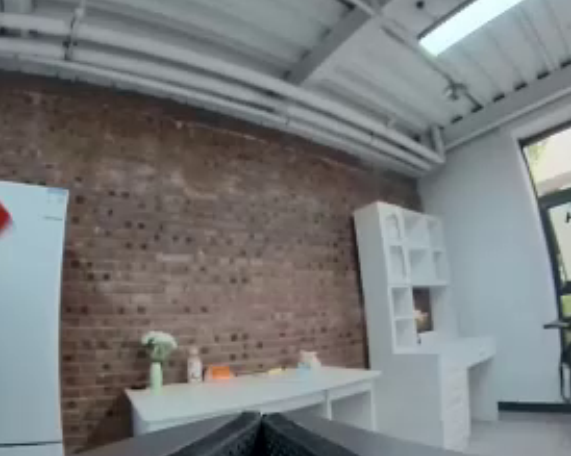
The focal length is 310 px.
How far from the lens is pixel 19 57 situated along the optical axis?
4.206ft

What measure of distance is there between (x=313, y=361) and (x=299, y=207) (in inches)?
43.97

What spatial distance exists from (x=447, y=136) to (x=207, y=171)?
8.512 feet

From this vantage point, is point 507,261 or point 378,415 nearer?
point 378,415

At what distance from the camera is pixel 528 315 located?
2363 millimetres

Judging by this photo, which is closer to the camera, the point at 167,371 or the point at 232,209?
the point at 167,371

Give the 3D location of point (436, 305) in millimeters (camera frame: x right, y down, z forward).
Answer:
(1460, 716, 2855)

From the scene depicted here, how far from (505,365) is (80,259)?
3.381m

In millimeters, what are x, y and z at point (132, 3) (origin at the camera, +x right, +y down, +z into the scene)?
(-881, -1384, 1582)

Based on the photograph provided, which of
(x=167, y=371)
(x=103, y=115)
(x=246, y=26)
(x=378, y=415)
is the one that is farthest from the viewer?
(x=378, y=415)

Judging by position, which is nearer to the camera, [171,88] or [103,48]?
[103,48]

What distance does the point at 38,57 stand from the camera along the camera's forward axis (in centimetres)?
133.6

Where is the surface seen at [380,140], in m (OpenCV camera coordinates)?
(0.838, -0.778, 2.747)

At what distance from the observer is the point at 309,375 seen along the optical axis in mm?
1655

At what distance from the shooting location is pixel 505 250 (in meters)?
2.629

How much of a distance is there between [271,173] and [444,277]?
6.217 feet

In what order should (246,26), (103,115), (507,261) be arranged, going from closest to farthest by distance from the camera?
(103,115) → (246,26) → (507,261)

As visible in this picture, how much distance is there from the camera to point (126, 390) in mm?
1283

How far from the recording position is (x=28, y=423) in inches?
25.78

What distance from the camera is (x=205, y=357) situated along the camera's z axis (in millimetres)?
1647

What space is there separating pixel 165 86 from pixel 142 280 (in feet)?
3.849

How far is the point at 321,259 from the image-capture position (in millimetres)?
2365

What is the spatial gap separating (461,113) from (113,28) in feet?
10.315
